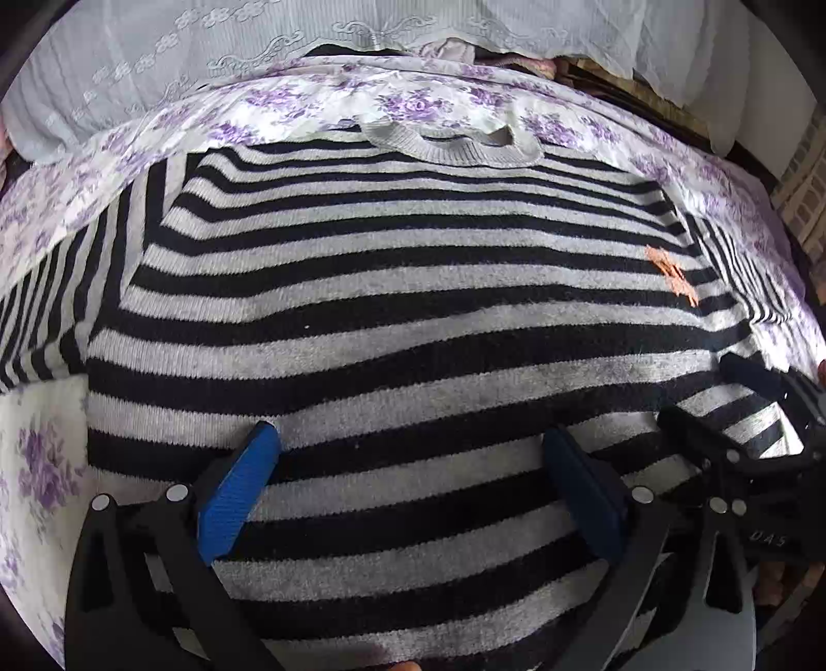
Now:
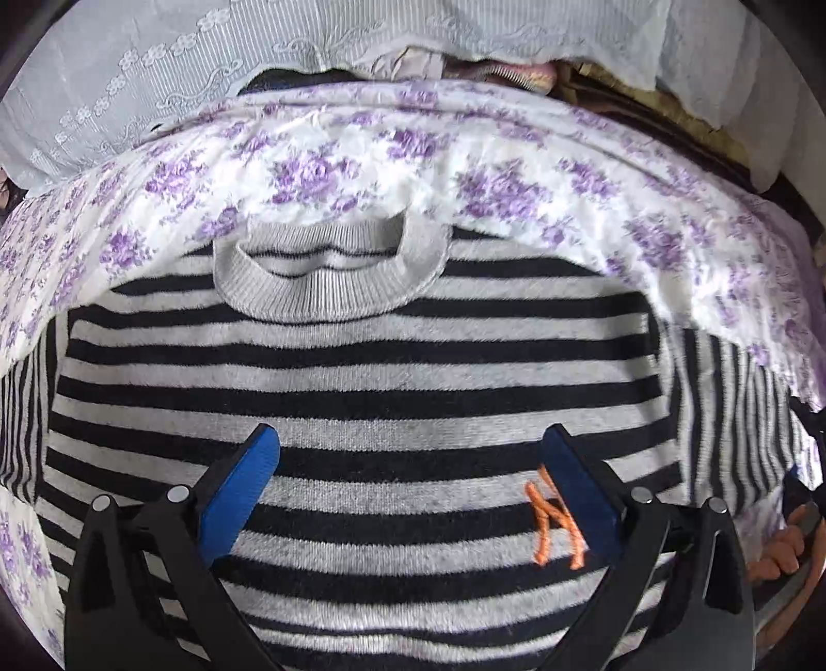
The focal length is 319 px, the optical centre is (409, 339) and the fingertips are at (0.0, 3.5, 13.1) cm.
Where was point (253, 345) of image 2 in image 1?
[436, 172]
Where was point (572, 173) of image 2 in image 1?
[590, 125]
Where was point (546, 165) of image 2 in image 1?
[574, 119]
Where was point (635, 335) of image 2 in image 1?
[660, 202]
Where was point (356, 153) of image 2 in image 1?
[447, 97]
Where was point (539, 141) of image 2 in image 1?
[565, 105]
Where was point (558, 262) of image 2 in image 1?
[603, 164]
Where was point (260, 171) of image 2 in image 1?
[368, 99]
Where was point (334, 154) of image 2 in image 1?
[430, 95]
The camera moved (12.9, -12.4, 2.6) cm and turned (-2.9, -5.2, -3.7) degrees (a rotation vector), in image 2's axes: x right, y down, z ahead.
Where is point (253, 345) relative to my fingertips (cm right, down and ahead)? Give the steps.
Same point in image 1: (436, 172)
Lens distortion: too large to triangulate
Depth: about 16.0 cm
Right of the camera: about -8.6 cm
Down from the camera: about 0.3 cm
Offset = (right, down, depth) - fingertips = (-8.6, 0.3, 16.0) - (0.0, 3.5, 13.1) = (-8.6, -3.2, 2.9) cm
Would closing now pinch that exact spot? no
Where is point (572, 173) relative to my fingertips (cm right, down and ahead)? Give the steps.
Same point in image 1: (590, 125)
Lens distortion: too large to triangulate
Depth: about 22.5 cm
Right of the camera: about 14.3 cm
Down from the camera: about -14.6 cm
Offset = (right, down, depth) - fingertips = (14.3, -14.6, 22.5) - (0.0, 3.5, 13.1) = (14.3, -18.1, 9.4) cm
Would closing now pinch that exact spot? no
